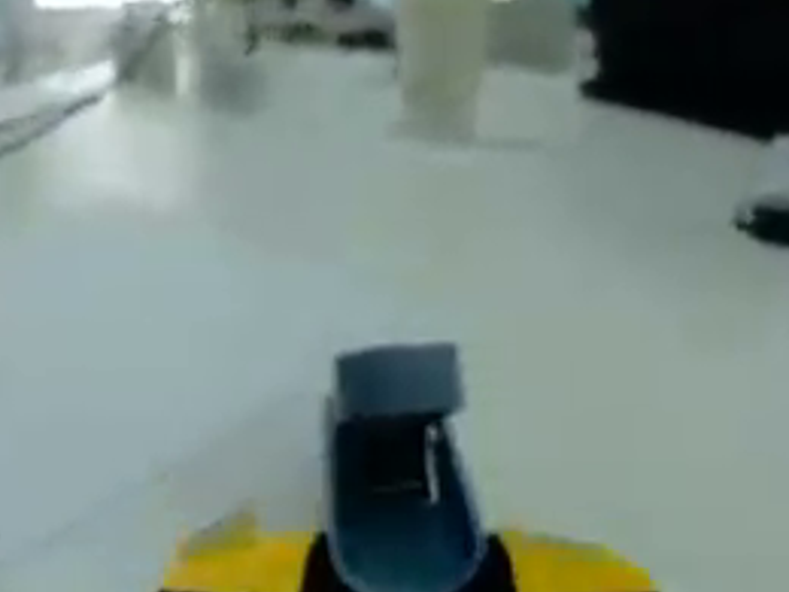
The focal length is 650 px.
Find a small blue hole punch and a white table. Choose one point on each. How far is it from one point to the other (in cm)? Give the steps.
Small blue hole punch: at (399, 462), depth: about 12.0 cm
White table: at (56, 447), depth: about 15.0 cm
Offset in the image plane: about 9.3 cm
Depth offset = 15.0 - 12.0 = 3.0 cm
Straight-line distance = sqrt(offset in the image plane^2 + depth offset^2) = sqrt(9.3^2 + 3.0^2) = 9.8 cm
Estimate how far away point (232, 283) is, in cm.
24.9
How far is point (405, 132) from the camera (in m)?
0.522
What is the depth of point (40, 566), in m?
0.112
